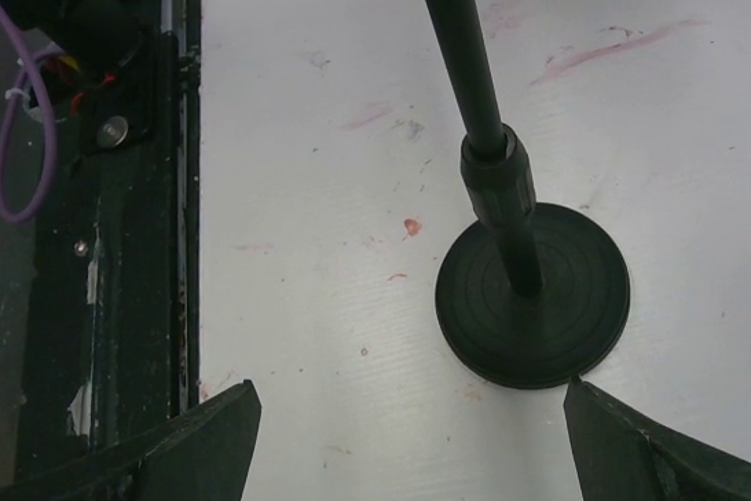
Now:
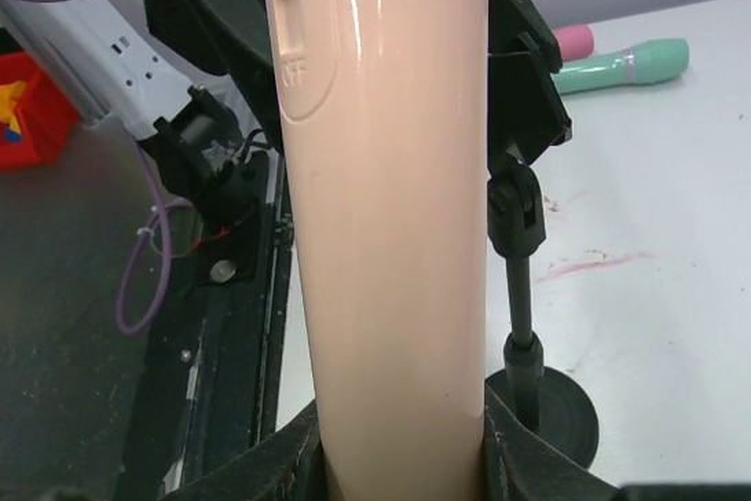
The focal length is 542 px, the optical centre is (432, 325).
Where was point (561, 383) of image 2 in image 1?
[572, 225]
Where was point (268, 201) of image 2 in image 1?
[165, 29]
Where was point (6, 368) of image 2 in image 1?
out of view
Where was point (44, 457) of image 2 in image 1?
out of view
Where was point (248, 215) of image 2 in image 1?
[135, 50]
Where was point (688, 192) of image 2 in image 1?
out of view
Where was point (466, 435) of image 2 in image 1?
moved
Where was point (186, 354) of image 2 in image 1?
[81, 247]
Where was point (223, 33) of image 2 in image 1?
out of view
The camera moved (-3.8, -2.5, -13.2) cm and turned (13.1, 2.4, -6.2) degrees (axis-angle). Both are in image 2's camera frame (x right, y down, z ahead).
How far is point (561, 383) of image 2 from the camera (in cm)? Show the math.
Match in image 1: (572, 225)
Lens distortion: small
With the camera's turn undone = (572, 225) rotated by (-13.1, -2.4, 6.2) degrees = (549, 364)
Disparity in y = 364 - 383 = -19 px
Pixels from centre = 364 - 325 = 39 px
Depth = (focal length * move down - pixels from centre * move ahead) / disparity = (542 * (-2.5) - 39 * (-13.2)) / (-19) = (-1355 - (-514.8)) / (-19) = -840.2 / (-19) = 44.2 cm
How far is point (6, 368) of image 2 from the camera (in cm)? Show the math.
Match in image 1: out of view, so can't triangulate
Estimated depth ~ 57.3 cm
